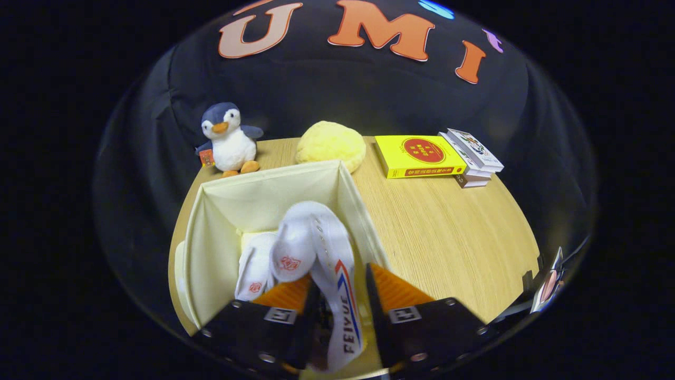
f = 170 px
Which is at a greater distance from the camera, the open storage box seen at (211, 232) or the wooden tabletop seen at (448, 232)? Reply in plain English.
The wooden tabletop is further.
Which is at a greater distance from the camera, the surface at (459, 90) or the yellow cushion seen at (331, 144)? Reply in plain English.
The surface at (459, 90) is further.
Which is at a greater distance from the camera, the plush penguin seen at (228, 140) or the surface at (237, 179)? Reply in plain English.
The plush penguin seen at (228, 140) is further.
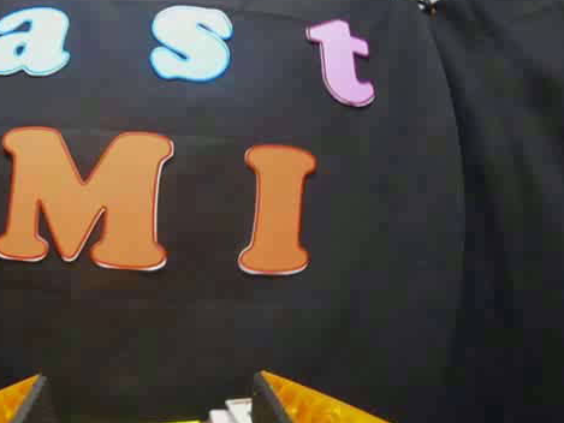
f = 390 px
Which is at a greater distance from the camera, the surface at (401, 386) or the surface at (53, 377)? Reply in plain English.
The surface at (401, 386) is further.
Which is at a greater distance from the camera, the surface at (209, 124) or the surface at (72, 344)? Reply in plain English.
The surface at (209, 124) is further.
Which is at a greater distance from the camera, the surface at (211, 291) or the surface at (392, 363)? Reply in plain English.
The surface at (392, 363) is further.
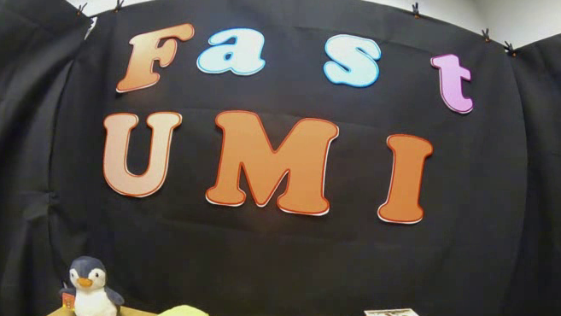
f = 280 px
Which is at a greater distance from the camera, the surface at (282, 22) or the surface at (129, 254)? Reply in plain English.
The surface at (282, 22) is further.
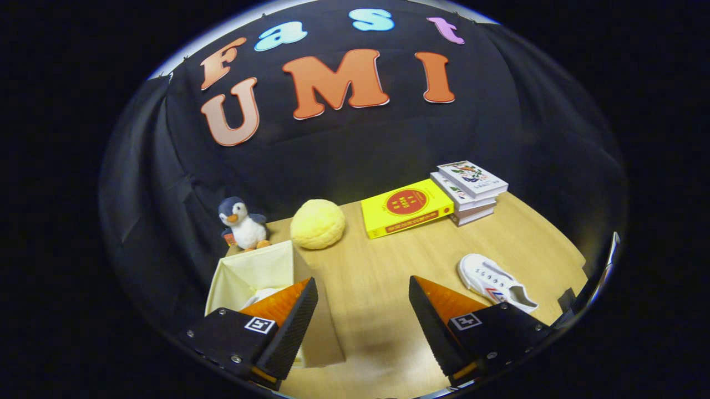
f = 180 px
Which is at a greater distance from the camera, the storage box seen at (260, 271) or the white shoe seen at (495, 281)? Reply in plain English.
The storage box is further.
